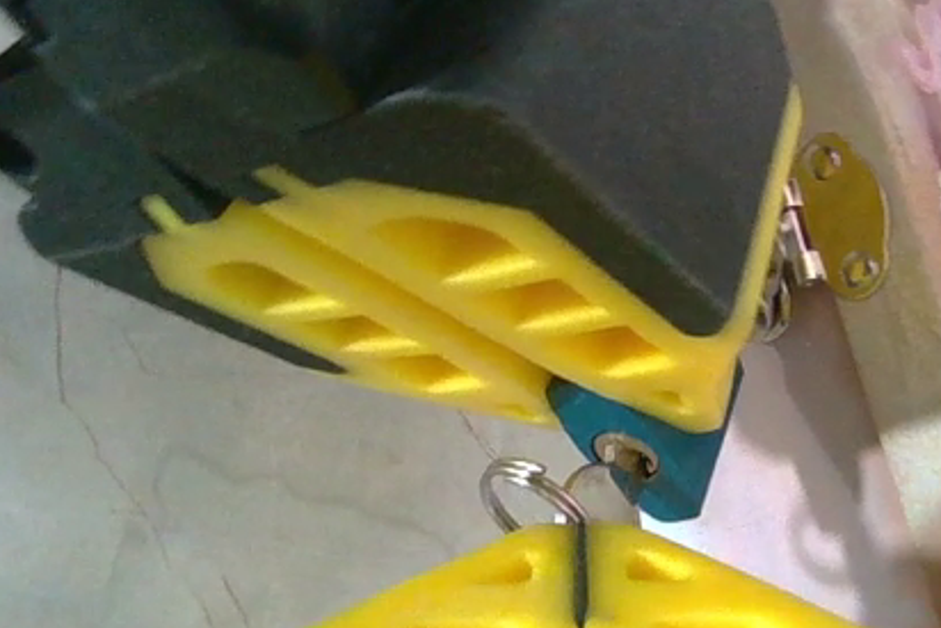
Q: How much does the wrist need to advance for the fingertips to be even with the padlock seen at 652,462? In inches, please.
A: 0.6 in
